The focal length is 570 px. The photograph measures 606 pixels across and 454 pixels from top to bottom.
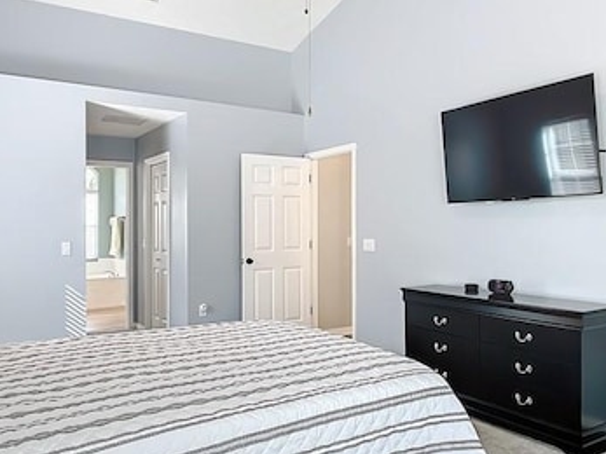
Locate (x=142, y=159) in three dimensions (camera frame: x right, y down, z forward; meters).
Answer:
(-2.00, -0.85, 7.22)

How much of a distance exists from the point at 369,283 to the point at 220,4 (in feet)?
10.3

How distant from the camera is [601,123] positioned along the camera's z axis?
3.42 m

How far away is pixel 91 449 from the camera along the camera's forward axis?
1596mm

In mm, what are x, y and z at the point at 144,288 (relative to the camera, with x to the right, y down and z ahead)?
(-1965, 768, 7182)

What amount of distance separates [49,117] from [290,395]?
13.2ft

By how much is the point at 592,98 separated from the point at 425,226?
1793 mm

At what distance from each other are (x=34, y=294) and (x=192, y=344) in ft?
9.12

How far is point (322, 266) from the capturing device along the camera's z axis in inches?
259

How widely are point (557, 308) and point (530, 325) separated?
198mm

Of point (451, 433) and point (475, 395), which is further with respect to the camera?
point (475, 395)

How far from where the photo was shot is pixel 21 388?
81.2 inches

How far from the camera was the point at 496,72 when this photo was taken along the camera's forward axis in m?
4.10

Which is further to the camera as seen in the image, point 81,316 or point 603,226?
point 81,316

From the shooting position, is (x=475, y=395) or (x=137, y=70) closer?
(x=475, y=395)

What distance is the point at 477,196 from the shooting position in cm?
413

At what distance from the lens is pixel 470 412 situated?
3.70 metres

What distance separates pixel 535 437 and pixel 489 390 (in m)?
0.39

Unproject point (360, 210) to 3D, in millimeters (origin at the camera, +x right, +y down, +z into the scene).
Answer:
(570, -164, 5518)

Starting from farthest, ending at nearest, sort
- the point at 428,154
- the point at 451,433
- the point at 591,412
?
the point at 428,154 → the point at 591,412 → the point at 451,433

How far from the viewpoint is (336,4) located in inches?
228

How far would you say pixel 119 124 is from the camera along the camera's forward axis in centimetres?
639

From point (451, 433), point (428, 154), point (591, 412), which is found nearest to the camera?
point (451, 433)
